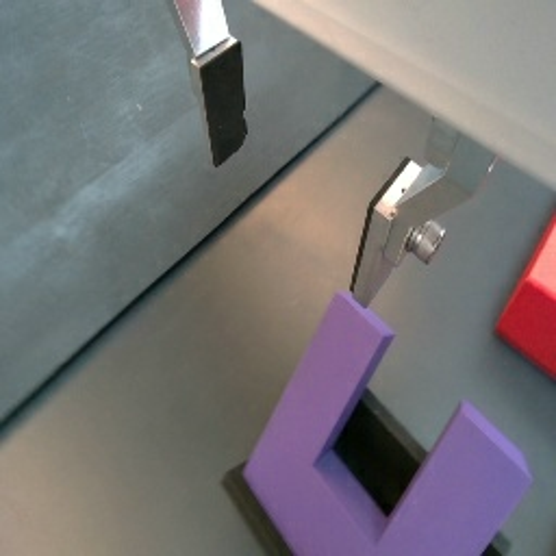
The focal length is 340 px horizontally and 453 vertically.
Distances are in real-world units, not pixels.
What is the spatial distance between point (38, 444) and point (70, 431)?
0.02 metres

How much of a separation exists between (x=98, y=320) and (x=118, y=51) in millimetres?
174

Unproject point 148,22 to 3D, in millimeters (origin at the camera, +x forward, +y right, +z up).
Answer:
(303, -111, 173)

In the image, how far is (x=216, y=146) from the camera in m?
0.17

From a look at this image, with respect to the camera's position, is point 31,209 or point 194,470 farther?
point 31,209

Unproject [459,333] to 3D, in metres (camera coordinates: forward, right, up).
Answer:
(0.265, 0.148, -0.033)

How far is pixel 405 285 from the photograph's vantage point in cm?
28.9

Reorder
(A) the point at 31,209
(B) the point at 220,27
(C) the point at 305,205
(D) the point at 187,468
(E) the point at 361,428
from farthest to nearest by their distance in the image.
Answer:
1. (C) the point at 305,205
2. (A) the point at 31,209
3. (D) the point at 187,468
4. (E) the point at 361,428
5. (B) the point at 220,27

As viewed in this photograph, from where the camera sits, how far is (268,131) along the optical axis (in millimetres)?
351

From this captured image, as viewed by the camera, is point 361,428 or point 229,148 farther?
point 361,428

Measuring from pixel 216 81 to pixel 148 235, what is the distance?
17.4 centimetres

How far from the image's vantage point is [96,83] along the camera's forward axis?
0.28 meters

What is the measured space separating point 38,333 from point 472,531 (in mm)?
291

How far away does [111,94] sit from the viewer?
0.29m

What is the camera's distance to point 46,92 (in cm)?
26.6

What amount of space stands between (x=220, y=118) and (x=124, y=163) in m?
0.17

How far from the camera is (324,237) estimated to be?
31.8cm

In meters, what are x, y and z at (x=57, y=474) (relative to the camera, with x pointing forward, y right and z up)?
(0.233, -0.149, -0.103)

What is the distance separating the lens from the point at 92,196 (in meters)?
0.28

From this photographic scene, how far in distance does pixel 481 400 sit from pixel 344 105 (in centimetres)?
27.7

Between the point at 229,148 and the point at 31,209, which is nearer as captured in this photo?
the point at 229,148

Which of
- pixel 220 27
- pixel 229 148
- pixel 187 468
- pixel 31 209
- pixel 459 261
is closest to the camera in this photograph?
pixel 220 27

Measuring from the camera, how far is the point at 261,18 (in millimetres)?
354
